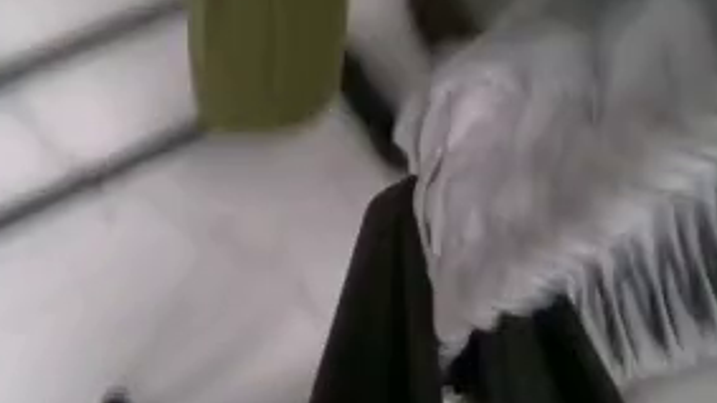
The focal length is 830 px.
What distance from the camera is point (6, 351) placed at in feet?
2.46

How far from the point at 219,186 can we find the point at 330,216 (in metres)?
0.12

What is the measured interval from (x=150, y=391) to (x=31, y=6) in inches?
17.03

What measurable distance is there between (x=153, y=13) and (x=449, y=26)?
1.055ft

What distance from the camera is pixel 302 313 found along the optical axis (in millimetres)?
798

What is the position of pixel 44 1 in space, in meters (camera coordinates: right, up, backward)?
(-0.335, 0.214, -0.885)

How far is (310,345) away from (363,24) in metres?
0.37

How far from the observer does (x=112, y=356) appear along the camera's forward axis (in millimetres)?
760

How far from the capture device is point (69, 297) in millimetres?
775

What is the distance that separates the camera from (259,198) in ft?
2.73

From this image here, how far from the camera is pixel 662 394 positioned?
813mm

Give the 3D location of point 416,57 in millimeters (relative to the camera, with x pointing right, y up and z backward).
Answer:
(65, 159, -915)

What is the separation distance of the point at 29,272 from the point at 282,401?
0.883 feet

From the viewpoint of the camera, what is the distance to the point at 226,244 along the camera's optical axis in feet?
2.67

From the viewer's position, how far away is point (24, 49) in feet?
2.83

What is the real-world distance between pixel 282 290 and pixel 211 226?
0.10 metres

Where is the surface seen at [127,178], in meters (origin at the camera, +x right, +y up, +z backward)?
(-0.229, 0.022, -0.822)

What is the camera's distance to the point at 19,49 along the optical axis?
861 mm
